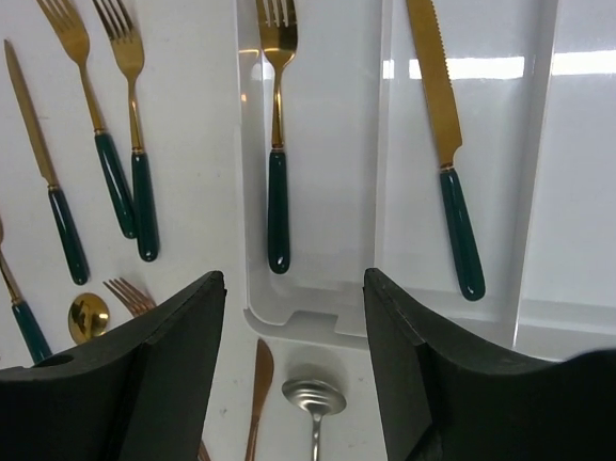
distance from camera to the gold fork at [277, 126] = 26.8 cm
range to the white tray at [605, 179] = 22.9 cm
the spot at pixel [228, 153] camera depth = 29.1 cm
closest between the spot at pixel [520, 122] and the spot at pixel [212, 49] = The spot at pixel [520, 122]
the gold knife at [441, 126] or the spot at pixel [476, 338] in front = The spot at pixel [476, 338]
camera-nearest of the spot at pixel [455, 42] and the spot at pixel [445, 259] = The spot at pixel [455, 42]
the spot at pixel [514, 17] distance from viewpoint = 22.0 cm
